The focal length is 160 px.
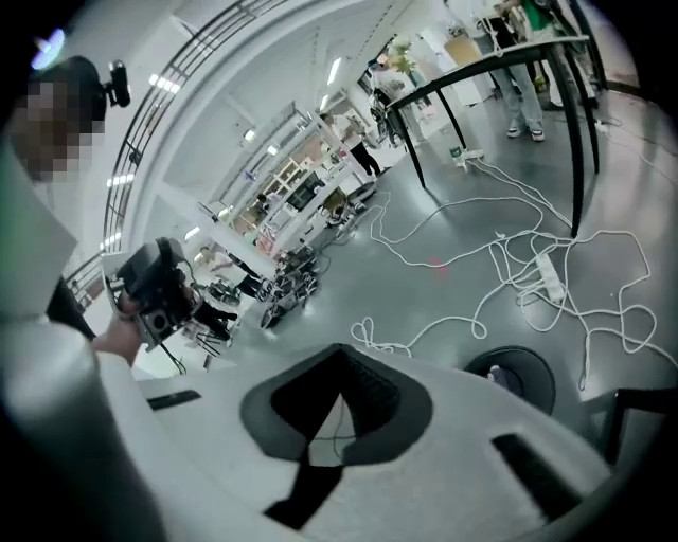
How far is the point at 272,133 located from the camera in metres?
1.984

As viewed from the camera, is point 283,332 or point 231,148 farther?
point 231,148

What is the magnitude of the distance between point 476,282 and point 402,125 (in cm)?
115.5

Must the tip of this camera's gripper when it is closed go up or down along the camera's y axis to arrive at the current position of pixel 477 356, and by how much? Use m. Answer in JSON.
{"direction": "down", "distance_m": 0.285}

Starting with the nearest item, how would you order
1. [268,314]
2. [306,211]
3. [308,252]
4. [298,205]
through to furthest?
[268,314] → [308,252] → [306,211] → [298,205]

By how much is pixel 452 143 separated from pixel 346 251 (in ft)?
5.870

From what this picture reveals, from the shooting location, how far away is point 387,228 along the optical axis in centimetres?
131.6

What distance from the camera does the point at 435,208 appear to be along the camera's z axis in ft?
3.369

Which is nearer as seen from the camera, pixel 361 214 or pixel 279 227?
pixel 361 214

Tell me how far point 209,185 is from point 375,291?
4.687 meters

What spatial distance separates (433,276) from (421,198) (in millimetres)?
796

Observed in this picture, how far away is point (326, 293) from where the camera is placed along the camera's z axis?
1.383 m

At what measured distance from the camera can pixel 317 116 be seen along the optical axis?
1578mm

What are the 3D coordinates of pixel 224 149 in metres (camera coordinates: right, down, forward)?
(-2.530, -2.533, 2.578)

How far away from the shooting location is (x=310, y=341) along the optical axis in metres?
1.151

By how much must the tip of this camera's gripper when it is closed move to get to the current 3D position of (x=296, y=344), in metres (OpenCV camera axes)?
(-0.362, 0.619, 1.140)

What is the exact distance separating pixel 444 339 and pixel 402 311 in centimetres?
26.1

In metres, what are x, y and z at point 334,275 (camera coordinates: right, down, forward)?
(-0.051, 0.096, 1.472)

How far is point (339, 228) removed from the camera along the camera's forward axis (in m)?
1.993

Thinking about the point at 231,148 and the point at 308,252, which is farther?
the point at 231,148

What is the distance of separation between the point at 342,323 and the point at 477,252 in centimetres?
89.7

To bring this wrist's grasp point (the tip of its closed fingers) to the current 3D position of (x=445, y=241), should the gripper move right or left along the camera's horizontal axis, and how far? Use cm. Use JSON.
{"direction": "right", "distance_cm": 62.3}

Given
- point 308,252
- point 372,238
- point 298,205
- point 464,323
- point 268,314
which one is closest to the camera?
point 464,323

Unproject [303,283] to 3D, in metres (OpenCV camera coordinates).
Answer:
(-0.384, 0.189, 1.663)

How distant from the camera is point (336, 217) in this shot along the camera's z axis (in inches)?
81.46

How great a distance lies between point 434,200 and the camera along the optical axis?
42.55 inches

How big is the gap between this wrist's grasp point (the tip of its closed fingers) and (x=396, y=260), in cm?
100.5
